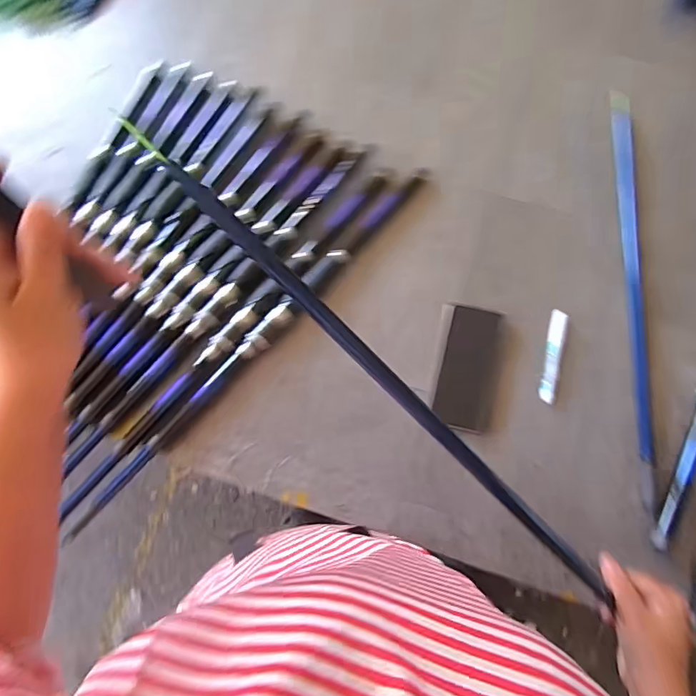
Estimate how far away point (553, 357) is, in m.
0.61
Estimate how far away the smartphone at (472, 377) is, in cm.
61.6
